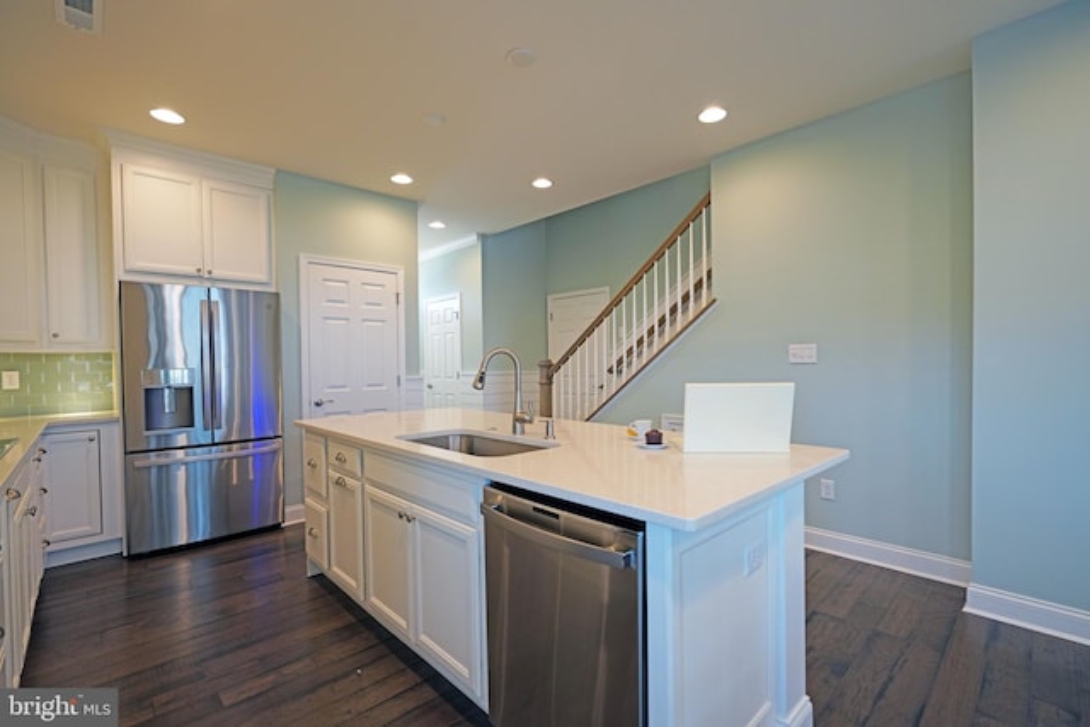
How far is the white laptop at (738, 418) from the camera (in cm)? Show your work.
Edge pixels: (683, 418), (793, 418)
Physical size ≈ 37.5 cm
Size in the image = 793 − 683 = 110 px
Focal length ≈ 500 px
Distance = focal length × physical size ÷ size in the image = 500 × 37.5 ÷ 110 = 170.5 cm
